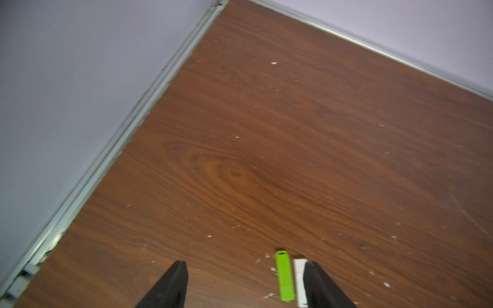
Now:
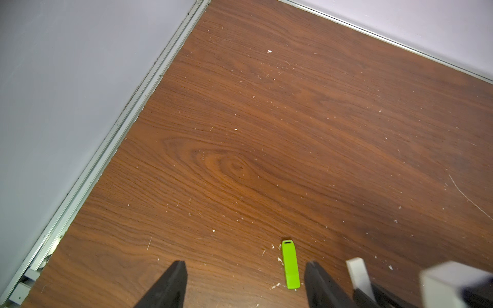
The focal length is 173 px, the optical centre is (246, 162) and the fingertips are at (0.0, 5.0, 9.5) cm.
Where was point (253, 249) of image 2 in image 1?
[247, 257]
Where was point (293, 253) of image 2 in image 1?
[287, 264]
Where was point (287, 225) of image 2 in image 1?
[283, 235]
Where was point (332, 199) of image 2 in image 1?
[329, 211]
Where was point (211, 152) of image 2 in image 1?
[211, 158]
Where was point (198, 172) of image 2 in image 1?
[197, 177]
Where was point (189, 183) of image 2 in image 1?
[188, 188]
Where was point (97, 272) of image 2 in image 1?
[93, 271]
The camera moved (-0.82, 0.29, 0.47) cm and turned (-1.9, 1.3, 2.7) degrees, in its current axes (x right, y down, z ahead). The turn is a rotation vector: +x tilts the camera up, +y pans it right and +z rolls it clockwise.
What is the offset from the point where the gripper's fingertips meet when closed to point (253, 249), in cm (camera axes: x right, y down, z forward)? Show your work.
Same point in image 1: (247, 257)
Lens distortion: small
Corrected for the turn = (247, 257) rotated by (1.9, -1.3, -2.7) degrees = (247, 250)
Parallax in x = 247 − 253 = -6 px, too small to triangulate
Depth by eye ≈ 24.8 cm
Right of the camera ≈ 1.1 cm
Down from the camera ≈ 11.7 cm
From the fingertips = (right, down, depth) − fingertips = (1.1, 11.7, 24.8) − (0.0, 5.0, 9.5) = (1.1, 6.7, 15.3) cm
Between the fingers? no
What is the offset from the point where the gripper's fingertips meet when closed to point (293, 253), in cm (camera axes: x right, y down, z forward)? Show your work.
Same point in image 1: (287, 264)
Lens distortion: small
Corrected for the turn = (287, 264) rotated by (1.9, -1.3, -2.7) degrees = (287, 254)
Parallax in x = 287 − 293 = -6 px, too small to triangulate
Depth by eye ≈ 24.4 cm
Right of the camera ≈ 6.7 cm
Down from the camera ≈ 12.0 cm
From the fingertips = (right, down, depth) − fingertips = (6.7, 12.0, 24.4) − (0.0, 5.0, 9.5) = (6.7, 7.0, 14.9) cm
Between the fingers? no
